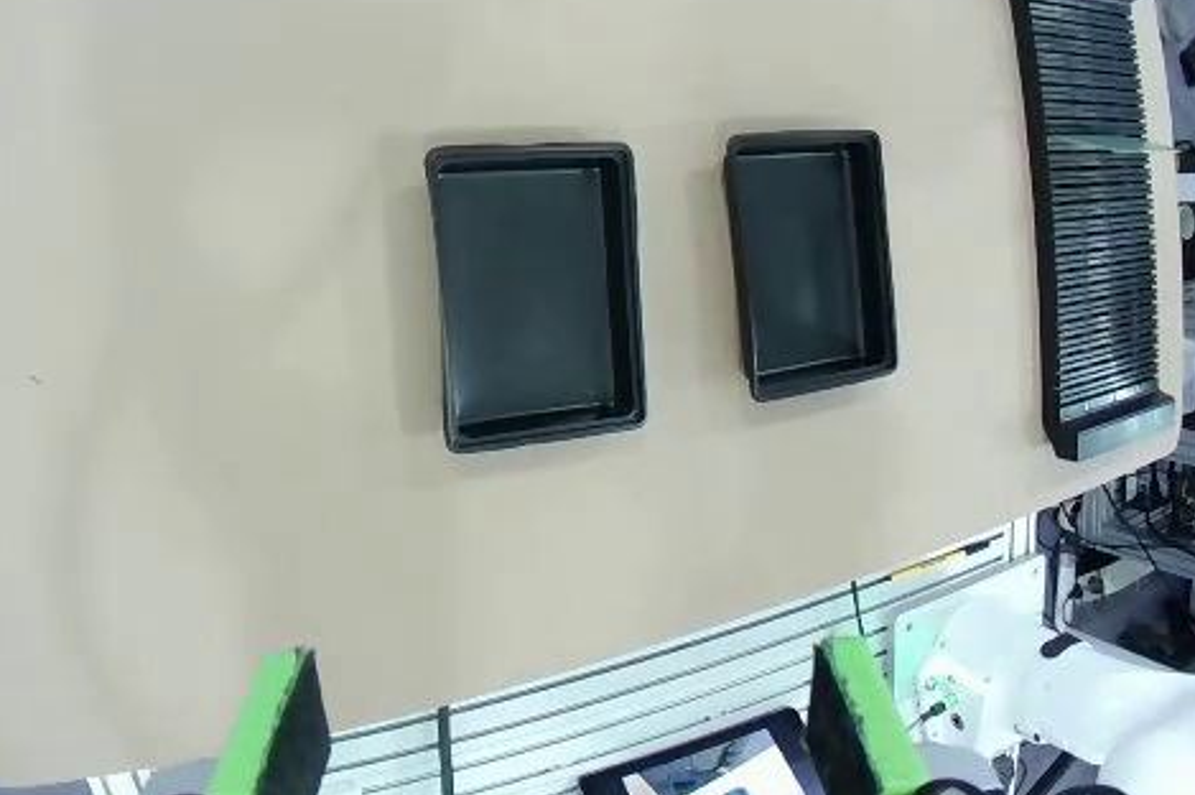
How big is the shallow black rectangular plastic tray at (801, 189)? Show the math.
True size ≈ 18.7 cm
Edge pixels: (799, 133), (821, 387)
Size in pixels = sqrt((821 - 799)^2 + (387 - 133)^2) = 255 px
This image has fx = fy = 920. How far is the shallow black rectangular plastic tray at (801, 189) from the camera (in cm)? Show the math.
Distance from the camera = focal length * true size / size in pixels = 920 * 18.7 / 255 = 67.5 cm
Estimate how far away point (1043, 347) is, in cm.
78.7
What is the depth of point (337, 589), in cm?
58.6
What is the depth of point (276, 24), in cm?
52.4
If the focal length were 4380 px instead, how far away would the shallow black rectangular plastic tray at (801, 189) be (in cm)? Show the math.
Distance from the camera = focal length * true size / size in pixels = 4380 * 18.7 / 255 = 321.2 cm
